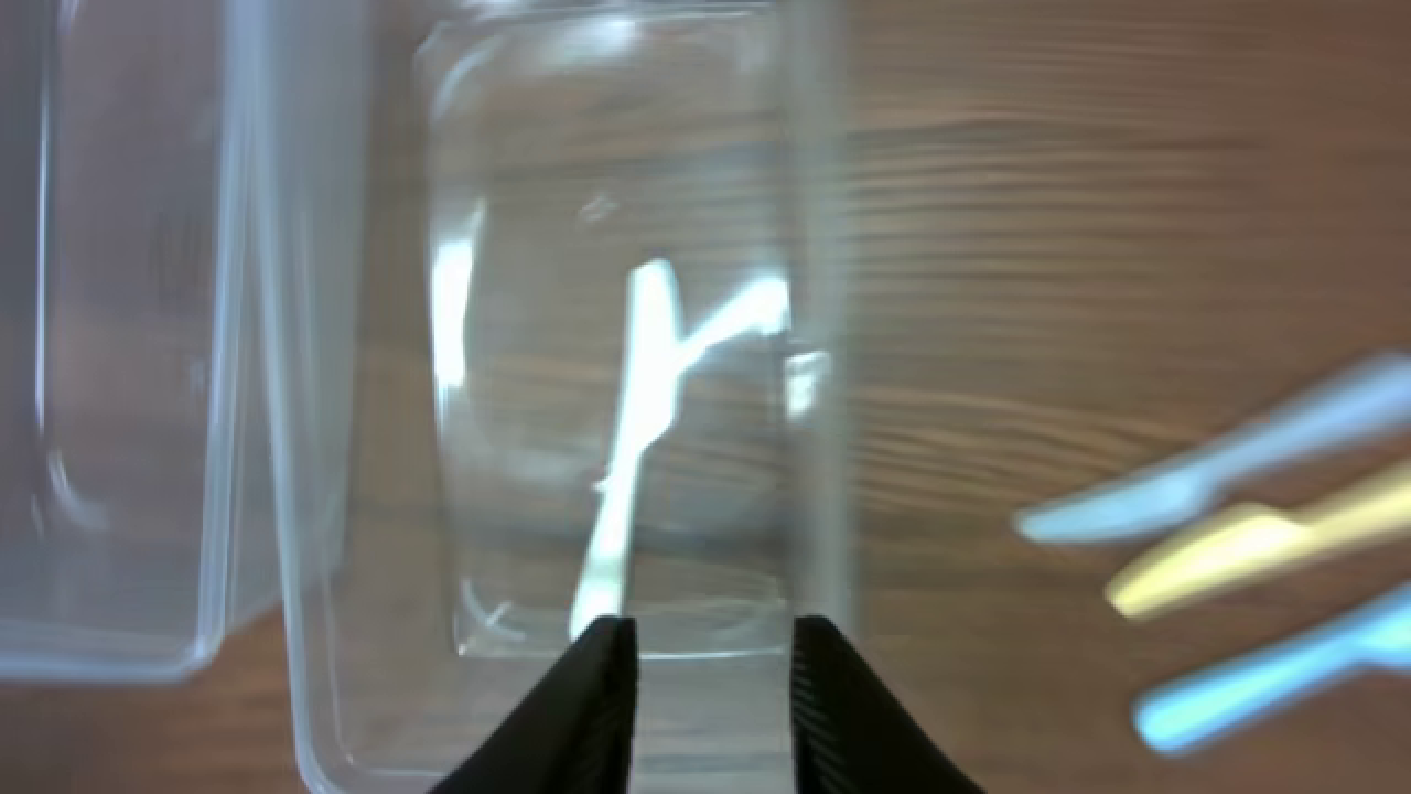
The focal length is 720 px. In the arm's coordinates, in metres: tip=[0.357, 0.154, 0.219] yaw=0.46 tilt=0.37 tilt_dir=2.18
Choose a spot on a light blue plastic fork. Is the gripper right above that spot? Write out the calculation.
Light blue plastic fork: pixel (1187, 713)
Where the gripper would land: (730, 442)
Gap right in the picture ≈ 0.203 m
Gap up in the picture ≈ -0.117 m
Picture right, in the arm's axes = (cos(yaw), sin(yaw)) = (cos(0.46), sin(0.46)) = (0.896, 0.444)
Picture up, in the arm's axes = (-sin(yaw), cos(yaw)) = (-0.444, 0.896)
Move = gap right × picture right + gap up × picture up = 0.203 × (0.896, 0.444) + (-0.117) × (-0.444, 0.896) = (0.234, -0.015) m
New position = tip + move = (0.357, 0.154) + (0.234, -0.015) = (0.591, 0.139) m
Length of the move = √(0.234² + (-0.015)²) = 0.234 m
Lined up (within 0.02 m)? 0.234 ≥ 0.02, so no
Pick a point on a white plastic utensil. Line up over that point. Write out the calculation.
White plastic utensil: pixel (1354, 409)
Where the gripper would land: (730, 442)
Gap right in the picture ≈ 0.265 m
Gap up in the picture ≈ 0.018 m
Picture right, in the arm's axes = (cos(yaw), sin(yaw)) = (cos(0.46), sin(0.46)) = (0.896, 0.444)
Picture up, in the arm's axes = (-sin(yaw), cos(yaw)) = (-0.444, 0.896)
Move = gap right × picture right + gap up × picture up = 0.265 × (0.896, 0.444) + 0.018 × (-0.444, 0.896) = (0.229, 0.134) m
New position = tip + move = (0.357, 0.154) + (0.229, 0.134) = (0.586, 0.288) m
Length of the move = √(0.229² + 0.134²) = 0.265 m
Lined up before moving (within 0.02 m)? 0.265 ≥ 0.02, so no
